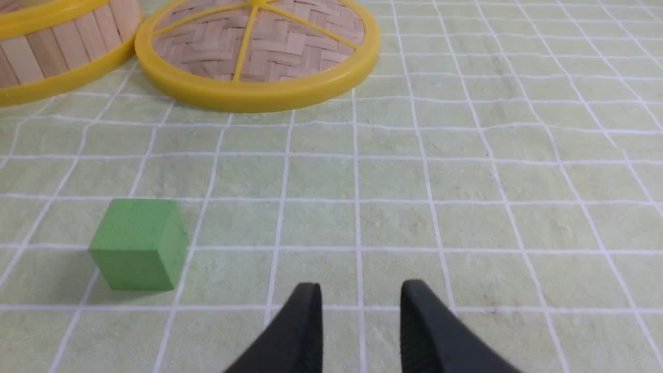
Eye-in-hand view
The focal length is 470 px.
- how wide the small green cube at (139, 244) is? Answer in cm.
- 5.0 centimetres
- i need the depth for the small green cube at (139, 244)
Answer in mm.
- 230 millimetres
